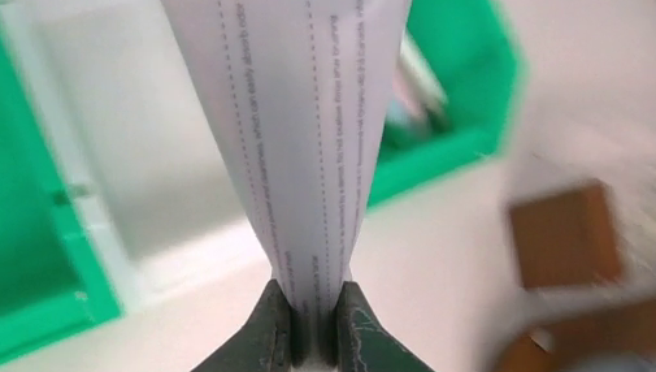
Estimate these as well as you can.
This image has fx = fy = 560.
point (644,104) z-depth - 44.0 cm.
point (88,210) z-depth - 23.8 cm.
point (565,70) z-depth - 42.4 cm.
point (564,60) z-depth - 42.5 cm.
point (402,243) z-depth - 35.6 cm.
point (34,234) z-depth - 29.5 cm.
